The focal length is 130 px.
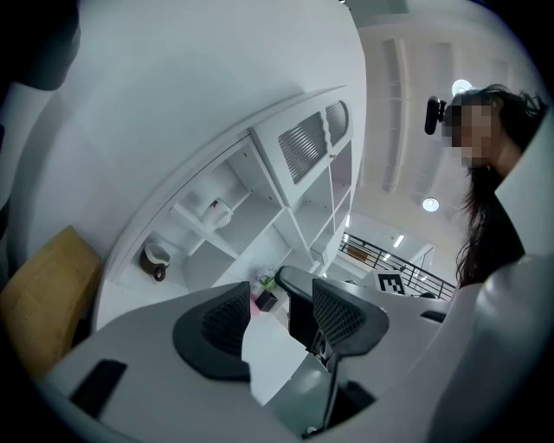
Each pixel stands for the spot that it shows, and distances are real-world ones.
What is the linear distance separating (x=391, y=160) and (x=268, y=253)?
569.2 centimetres

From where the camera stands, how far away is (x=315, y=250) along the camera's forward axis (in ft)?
2.693

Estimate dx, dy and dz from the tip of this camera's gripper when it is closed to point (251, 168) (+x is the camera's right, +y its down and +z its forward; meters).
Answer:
(-0.096, -0.225, 0.301)

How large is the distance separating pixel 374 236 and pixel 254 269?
266.55 inches

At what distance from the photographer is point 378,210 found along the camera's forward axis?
17.298 feet

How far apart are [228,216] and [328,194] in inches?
24.36

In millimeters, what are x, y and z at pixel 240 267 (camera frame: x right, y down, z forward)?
(-247, 311, 804)

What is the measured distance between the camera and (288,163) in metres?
0.416

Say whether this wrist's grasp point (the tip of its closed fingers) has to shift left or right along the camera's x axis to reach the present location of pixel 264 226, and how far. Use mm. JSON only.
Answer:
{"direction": "left", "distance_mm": 58}

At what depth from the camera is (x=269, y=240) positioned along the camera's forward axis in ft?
3.007

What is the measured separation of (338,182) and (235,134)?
3.204ft

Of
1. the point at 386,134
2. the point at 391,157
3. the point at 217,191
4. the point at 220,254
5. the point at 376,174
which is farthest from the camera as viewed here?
the point at 376,174

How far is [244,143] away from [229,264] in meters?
0.380

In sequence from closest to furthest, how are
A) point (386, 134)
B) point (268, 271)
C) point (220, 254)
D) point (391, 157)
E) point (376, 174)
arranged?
point (220, 254) → point (268, 271) → point (386, 134) → point (391, 157) → point (376, 174)

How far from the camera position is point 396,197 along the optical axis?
172.58 inches

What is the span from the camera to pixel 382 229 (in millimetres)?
5163

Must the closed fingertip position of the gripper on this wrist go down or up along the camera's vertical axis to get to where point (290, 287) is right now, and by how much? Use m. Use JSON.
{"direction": "down", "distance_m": 0.038}

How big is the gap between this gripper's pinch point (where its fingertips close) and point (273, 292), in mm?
958

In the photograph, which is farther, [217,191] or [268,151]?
[217,191]

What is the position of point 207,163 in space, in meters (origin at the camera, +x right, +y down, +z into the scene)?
(-0.160, -0.129, 0.260)

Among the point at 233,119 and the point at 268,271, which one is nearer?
the point at 233,119

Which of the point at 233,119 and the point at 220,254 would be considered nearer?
the point at 233,119

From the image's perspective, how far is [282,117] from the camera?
321 mm

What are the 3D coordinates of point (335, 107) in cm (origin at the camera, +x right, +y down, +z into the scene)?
(26.9, -52.9, 47.3)

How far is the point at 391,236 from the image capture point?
496.2cm

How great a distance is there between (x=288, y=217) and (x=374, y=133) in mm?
5418

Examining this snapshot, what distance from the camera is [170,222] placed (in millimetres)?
440
